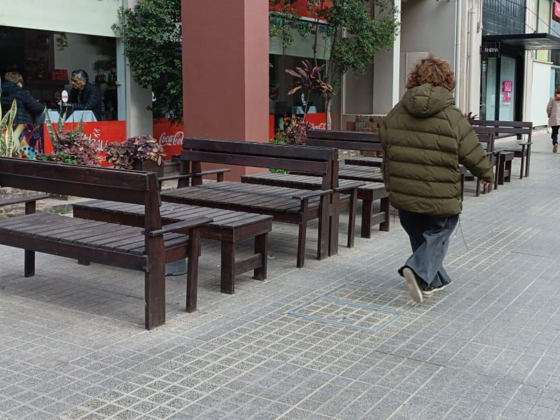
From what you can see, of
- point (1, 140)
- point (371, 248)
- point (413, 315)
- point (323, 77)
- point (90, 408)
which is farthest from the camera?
point (323, 77)

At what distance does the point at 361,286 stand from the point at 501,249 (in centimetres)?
220

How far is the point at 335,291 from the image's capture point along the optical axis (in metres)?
5.88

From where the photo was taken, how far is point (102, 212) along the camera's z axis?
249 inches

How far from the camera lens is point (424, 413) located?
3686mm

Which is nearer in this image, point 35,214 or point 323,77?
point 35,214

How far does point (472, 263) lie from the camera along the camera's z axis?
686 centimetres

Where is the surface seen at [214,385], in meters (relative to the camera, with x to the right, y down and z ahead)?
(-0.36, 0.98, 4.05)

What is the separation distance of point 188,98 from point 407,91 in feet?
19.7

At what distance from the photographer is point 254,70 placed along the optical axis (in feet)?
34.5

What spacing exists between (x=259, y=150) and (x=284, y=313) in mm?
2429

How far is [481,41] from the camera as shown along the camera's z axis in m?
21.4

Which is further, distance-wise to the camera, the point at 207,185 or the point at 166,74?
the point at 166,74

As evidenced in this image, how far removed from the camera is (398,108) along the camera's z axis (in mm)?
5637

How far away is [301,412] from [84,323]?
6.64 ft

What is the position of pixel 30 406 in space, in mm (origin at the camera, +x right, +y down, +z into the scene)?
(-1279, 1009, 3800)

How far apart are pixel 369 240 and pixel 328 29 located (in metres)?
8.16

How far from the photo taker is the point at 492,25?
22.4 meters

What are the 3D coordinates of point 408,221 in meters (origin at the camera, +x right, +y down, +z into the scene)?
(1.05, 0.09, 5.68)

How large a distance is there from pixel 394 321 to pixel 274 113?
10.5 m

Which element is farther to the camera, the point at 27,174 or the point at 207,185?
the point at 207,185

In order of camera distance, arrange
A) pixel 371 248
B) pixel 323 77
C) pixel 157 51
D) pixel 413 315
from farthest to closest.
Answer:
pixel 323 77 → pixel 157 51 → pixel 371 248 → pixel 413 315

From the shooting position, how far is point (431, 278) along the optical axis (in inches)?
221
